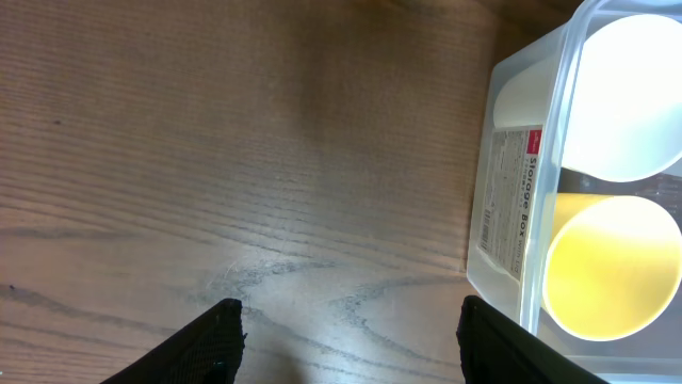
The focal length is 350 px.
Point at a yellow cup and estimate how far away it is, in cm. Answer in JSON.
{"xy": [614, 256], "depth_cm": 20.3}
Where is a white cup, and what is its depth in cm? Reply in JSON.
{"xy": [623, 134], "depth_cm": 17.7}
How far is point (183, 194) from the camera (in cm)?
24.2
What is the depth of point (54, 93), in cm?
22.6
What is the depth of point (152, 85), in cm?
23.0
